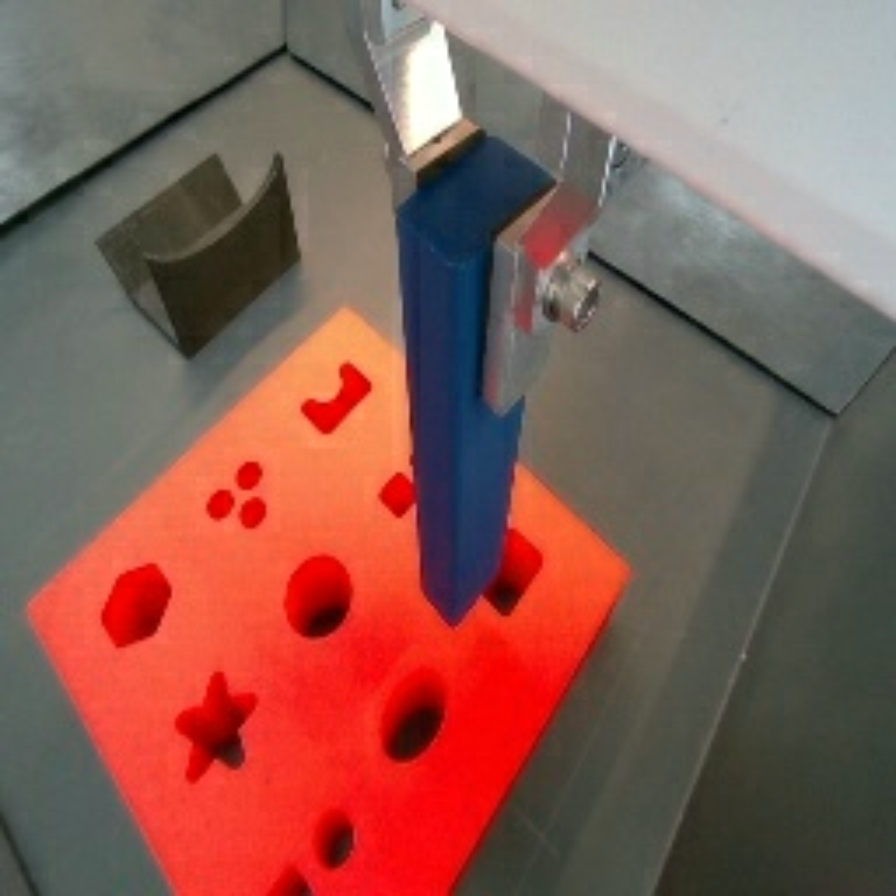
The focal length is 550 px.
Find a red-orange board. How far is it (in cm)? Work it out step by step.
Pixel: (253, 652)
Edges: (158, 485), (489, 816)
Span in the image = sqrt((489 - 158)^2 + (816 - 485)^2) = 468 px
Physical span: about 22.7 cm
Distance = focal length * physical span / span in the image = 550 * 22.7 / 468 = 26.7 cm
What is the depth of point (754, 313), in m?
0.42
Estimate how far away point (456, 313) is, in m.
0.12
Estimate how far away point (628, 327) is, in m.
0.44
